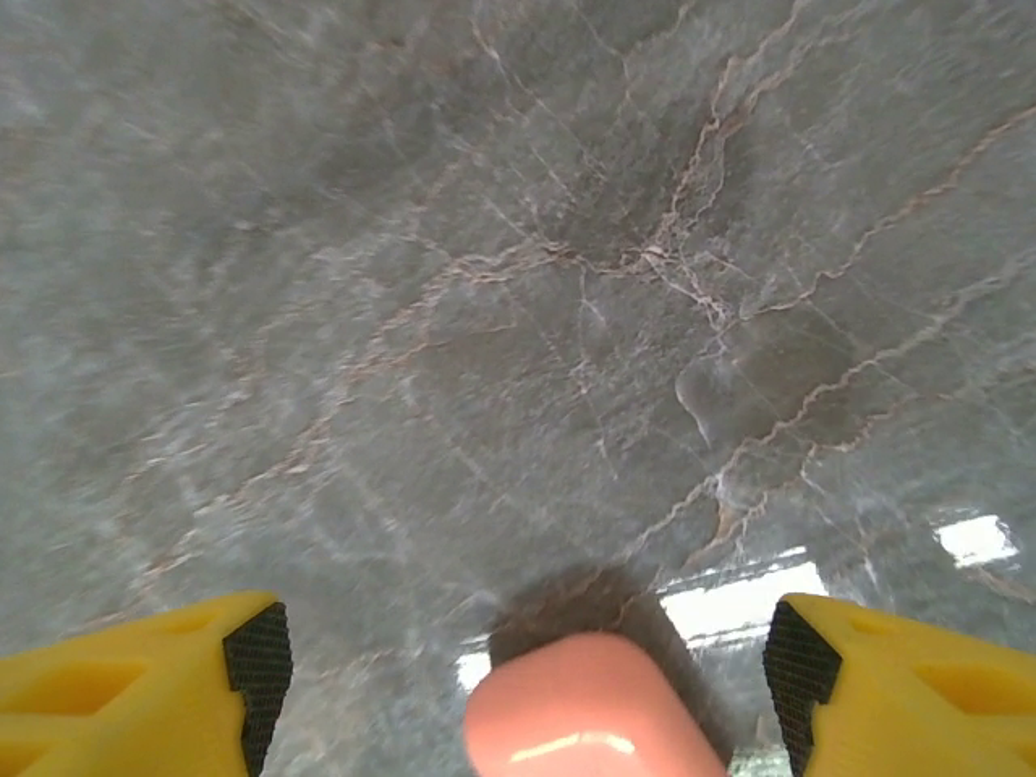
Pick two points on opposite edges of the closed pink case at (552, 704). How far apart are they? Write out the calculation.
Physical span ≈ 4.3 cm
Edge pixels: (467, 704), (683, 704)
Span in pixels = 683 − 467 = 216 px
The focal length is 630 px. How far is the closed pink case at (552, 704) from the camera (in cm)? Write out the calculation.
Distance = focal length × physical span / span in pixels = 630 × 4.3 / 216 = 12.5 cm
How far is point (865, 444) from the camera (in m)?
0.111
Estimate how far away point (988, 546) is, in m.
0.112
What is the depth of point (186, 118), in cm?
11.6
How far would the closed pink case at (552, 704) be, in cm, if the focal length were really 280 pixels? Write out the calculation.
Distance = focal length × physical span / span in pixels = 280 × 4.3 / 216 = 5.6 cm
